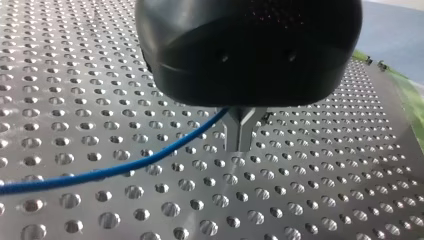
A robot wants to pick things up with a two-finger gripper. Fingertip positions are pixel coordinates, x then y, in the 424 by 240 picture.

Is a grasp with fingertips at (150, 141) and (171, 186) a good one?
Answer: Yes

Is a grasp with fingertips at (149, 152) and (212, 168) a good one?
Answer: No

